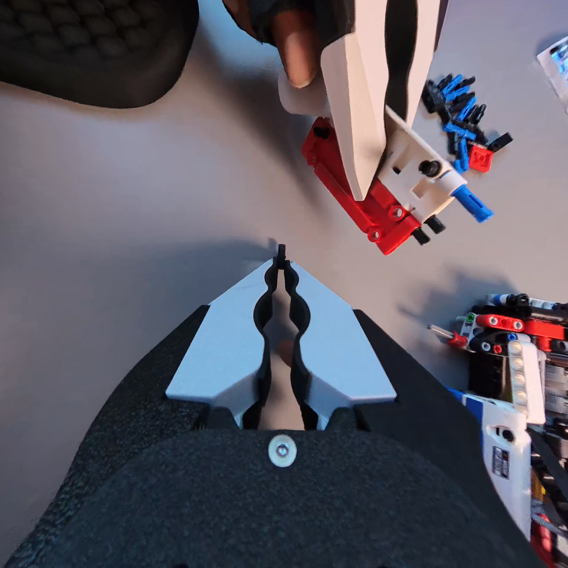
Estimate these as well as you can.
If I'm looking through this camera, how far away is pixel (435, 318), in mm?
165 mm.
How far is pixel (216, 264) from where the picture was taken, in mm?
154 mm.
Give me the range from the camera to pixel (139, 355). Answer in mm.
142 mm.
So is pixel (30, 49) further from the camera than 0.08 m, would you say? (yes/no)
Yes.
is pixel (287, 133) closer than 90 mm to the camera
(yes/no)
No.
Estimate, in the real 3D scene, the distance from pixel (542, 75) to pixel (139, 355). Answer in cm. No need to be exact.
38 cm.
